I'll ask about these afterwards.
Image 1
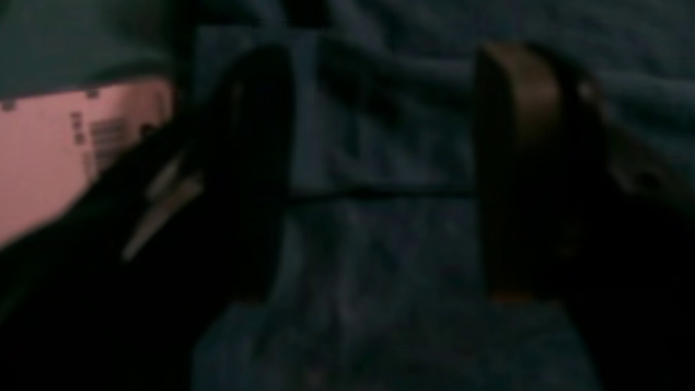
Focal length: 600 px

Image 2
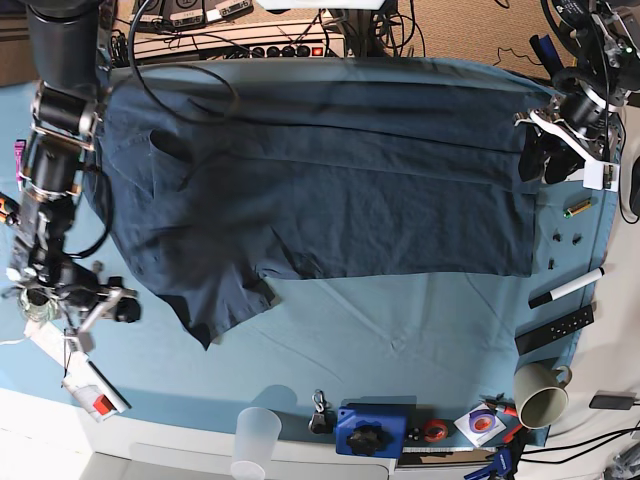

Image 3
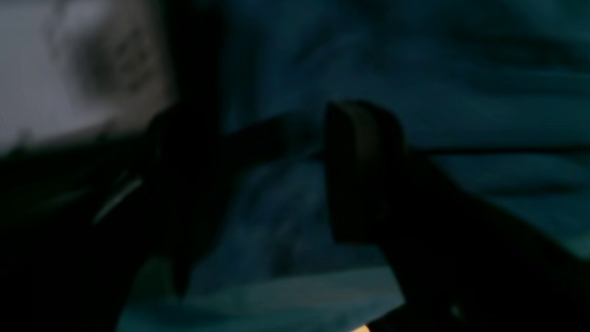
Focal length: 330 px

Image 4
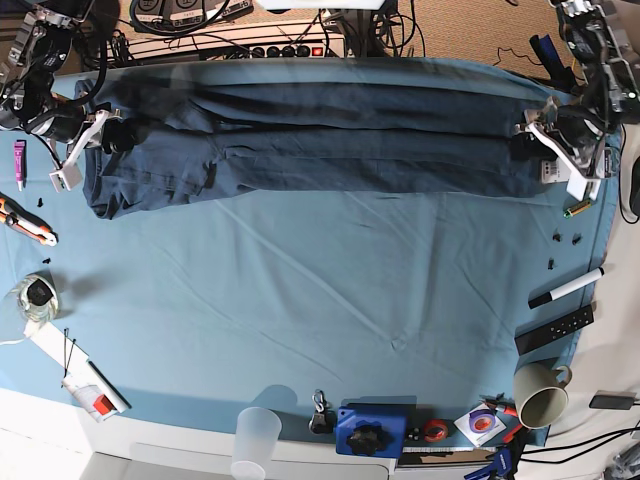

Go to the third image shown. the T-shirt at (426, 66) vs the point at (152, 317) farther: The T-shirt at (426, 66)
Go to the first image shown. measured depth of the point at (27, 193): 0.182m
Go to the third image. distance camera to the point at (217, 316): 0.139m
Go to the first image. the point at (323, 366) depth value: 0.203m
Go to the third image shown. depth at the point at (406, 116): 0.167m
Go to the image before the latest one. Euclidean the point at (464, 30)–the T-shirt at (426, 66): 0.027m
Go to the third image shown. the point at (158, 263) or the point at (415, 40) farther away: The point at (415, 40)
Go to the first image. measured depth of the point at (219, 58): 0.207m
